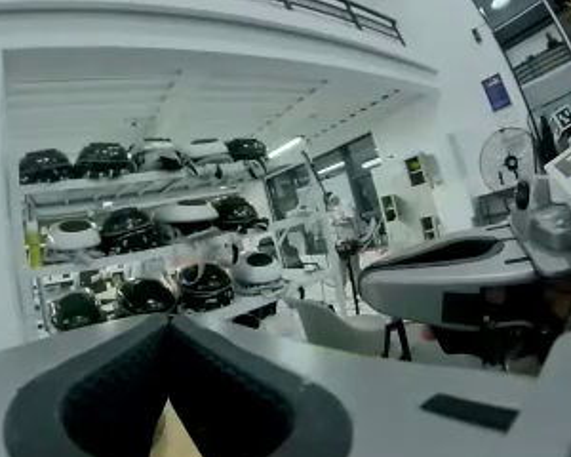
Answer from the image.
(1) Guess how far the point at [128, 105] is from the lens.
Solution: ~236 cm.
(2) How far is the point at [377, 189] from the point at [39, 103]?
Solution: ~491 cm.
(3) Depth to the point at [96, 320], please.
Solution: ~129 cm.
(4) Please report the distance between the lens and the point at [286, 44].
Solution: ~211 cm.
